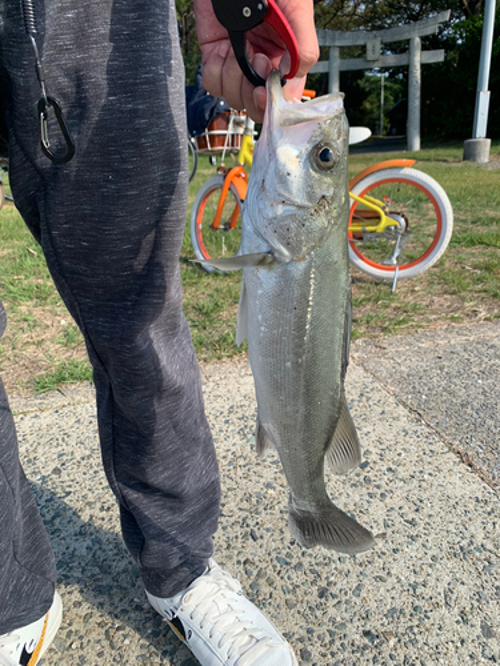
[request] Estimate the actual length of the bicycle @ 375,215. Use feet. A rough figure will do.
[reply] 4
